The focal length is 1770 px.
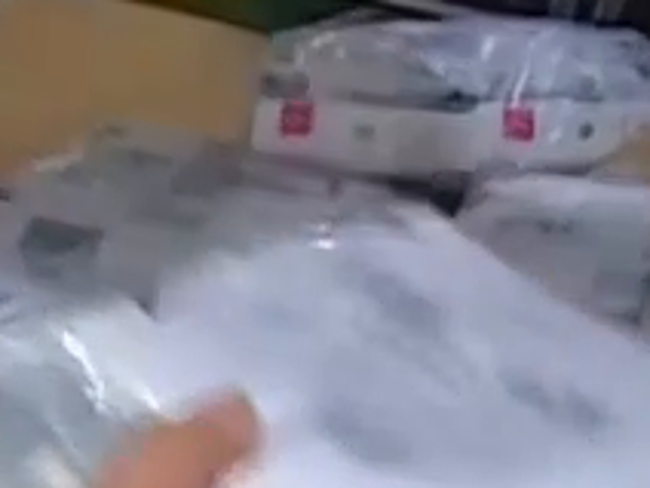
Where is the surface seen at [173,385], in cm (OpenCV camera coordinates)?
(-3.5, 3.2, 40.8)

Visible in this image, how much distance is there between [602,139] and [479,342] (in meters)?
0.36

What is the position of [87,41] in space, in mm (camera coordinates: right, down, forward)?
(-199, -171, 1519)

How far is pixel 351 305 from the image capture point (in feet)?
1.45

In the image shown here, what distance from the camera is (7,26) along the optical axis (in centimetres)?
149.7

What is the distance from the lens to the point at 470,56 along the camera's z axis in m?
0.78

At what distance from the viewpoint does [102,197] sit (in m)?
0.75

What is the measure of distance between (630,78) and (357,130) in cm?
12.4

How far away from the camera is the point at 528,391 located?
0.41 m

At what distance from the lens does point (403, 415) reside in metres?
0.40

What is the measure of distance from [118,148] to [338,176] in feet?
0.36

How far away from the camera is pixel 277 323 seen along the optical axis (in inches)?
17.06

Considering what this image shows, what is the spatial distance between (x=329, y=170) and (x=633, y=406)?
379 mm

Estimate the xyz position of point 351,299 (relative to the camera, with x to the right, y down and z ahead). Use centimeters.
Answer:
(0.7, 1.4, 44.6)

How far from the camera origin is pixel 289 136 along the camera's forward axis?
755mm

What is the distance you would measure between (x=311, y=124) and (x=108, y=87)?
2.615ft

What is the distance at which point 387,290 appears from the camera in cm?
44.9
